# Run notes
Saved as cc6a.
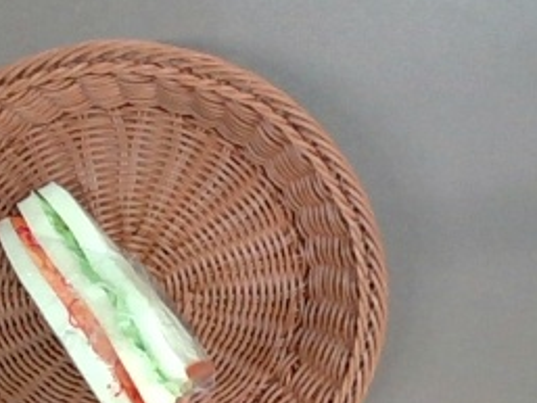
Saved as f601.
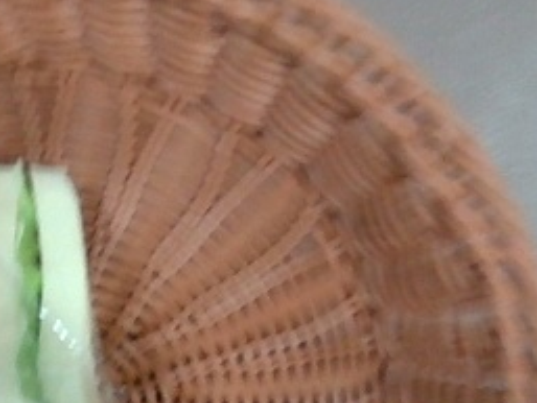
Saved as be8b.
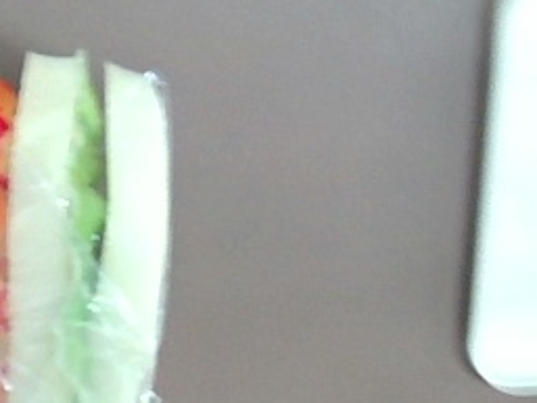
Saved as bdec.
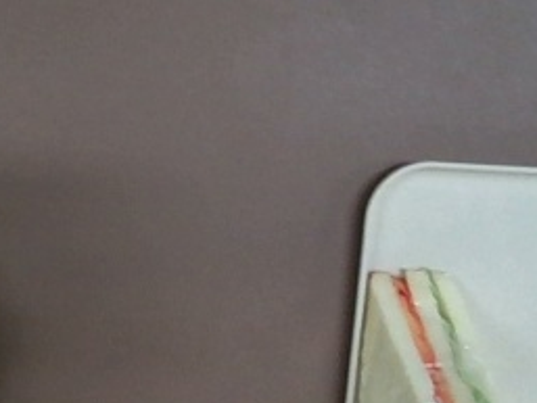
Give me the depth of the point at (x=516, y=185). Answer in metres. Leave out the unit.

0.486

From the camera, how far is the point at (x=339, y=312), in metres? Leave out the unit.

0.486

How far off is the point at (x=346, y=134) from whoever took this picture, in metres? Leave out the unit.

0.472

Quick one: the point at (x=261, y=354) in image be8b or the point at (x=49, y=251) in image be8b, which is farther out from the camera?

point at (x=261, y=354) in image be8b

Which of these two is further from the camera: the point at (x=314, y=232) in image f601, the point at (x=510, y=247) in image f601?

point at (x=314, y=232) in image f601

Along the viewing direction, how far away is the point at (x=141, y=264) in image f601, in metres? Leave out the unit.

0.257

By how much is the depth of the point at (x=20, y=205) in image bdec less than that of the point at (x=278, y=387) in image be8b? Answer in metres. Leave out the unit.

0.081

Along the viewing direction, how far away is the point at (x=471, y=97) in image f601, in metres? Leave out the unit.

0.277

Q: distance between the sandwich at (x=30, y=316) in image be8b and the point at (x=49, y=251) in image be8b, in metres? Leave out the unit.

0.012

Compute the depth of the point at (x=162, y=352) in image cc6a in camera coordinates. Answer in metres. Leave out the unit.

0.398

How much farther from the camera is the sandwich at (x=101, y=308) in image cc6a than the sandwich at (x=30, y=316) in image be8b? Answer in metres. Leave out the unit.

0.279

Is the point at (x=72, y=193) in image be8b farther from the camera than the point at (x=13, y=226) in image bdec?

no

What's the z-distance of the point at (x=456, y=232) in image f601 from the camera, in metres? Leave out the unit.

0.223

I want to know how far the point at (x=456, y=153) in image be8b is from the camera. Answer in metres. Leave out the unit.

0.505

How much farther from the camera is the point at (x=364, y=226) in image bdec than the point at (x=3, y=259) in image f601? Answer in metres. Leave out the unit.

0.273

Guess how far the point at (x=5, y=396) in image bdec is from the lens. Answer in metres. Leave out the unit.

0.465

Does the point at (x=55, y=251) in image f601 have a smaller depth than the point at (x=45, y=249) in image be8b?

no

